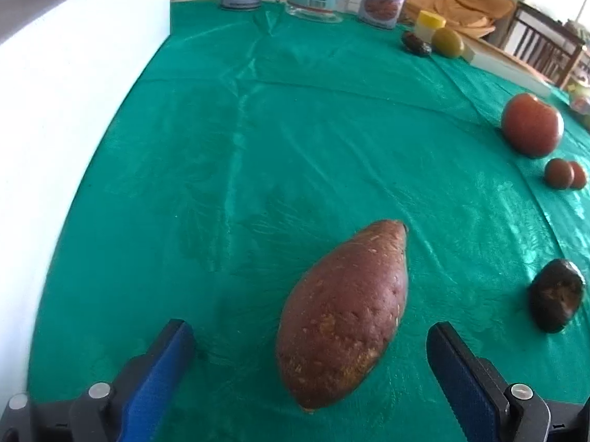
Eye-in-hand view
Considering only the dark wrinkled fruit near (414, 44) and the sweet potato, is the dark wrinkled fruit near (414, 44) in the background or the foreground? the background
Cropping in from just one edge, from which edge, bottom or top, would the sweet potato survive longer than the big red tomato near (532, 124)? top
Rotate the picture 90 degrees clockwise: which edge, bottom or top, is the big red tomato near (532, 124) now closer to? bottom
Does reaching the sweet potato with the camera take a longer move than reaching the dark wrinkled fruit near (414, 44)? no
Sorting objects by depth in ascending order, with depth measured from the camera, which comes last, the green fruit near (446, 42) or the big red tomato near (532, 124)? the green fruit
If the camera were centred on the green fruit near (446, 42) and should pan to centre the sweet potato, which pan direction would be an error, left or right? right
